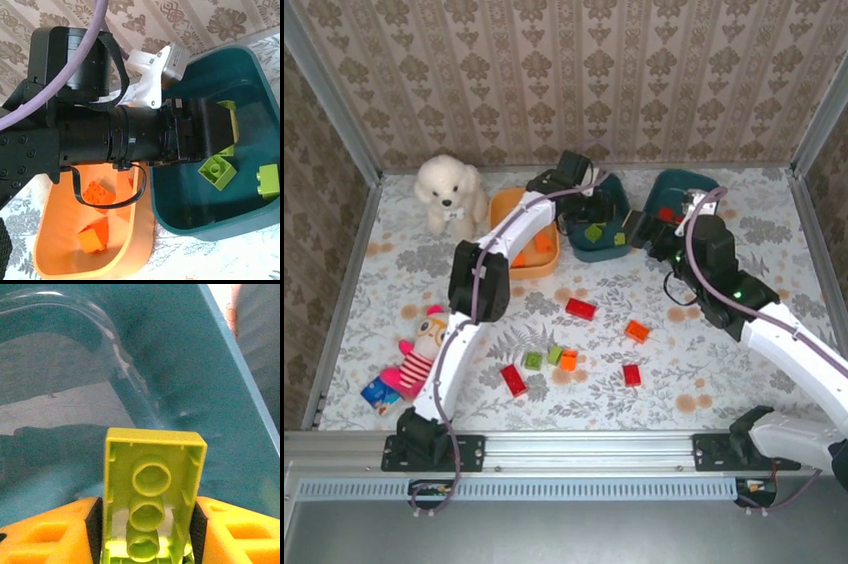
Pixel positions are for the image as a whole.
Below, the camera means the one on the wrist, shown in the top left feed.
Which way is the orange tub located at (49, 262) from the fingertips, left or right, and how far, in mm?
Probably 134 mm left.
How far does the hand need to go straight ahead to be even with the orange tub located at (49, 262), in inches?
9 in.
